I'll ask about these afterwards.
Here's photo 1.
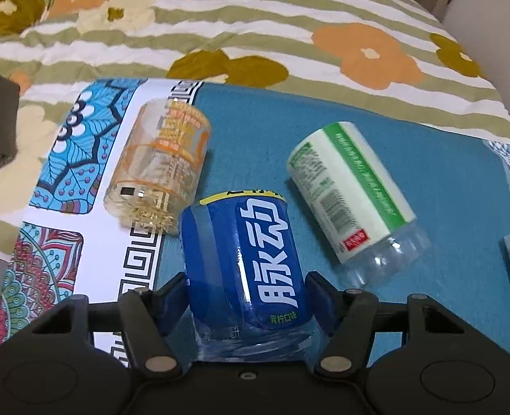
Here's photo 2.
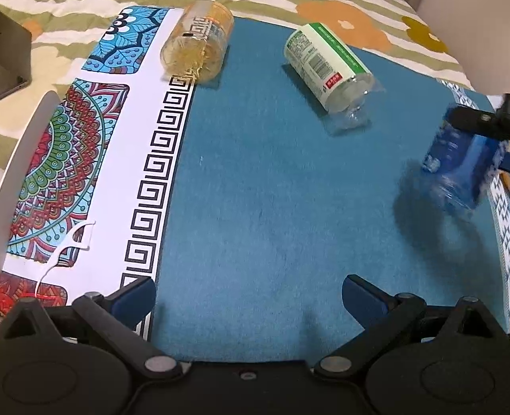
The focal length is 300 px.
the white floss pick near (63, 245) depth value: 7.4 inches
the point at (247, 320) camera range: 7.9 inches
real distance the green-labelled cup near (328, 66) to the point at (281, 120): 2.7 inches
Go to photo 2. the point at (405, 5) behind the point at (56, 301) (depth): 30.4 inches
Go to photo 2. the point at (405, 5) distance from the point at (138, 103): 50.8 inches
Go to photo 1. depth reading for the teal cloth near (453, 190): 10.2 inches
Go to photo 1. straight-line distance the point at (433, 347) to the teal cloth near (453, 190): 10.3 inches
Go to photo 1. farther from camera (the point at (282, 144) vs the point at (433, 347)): the point at (282, 144)
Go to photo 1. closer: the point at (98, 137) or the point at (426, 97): the point at (98, 137)
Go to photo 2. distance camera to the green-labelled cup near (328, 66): 9.9 inches
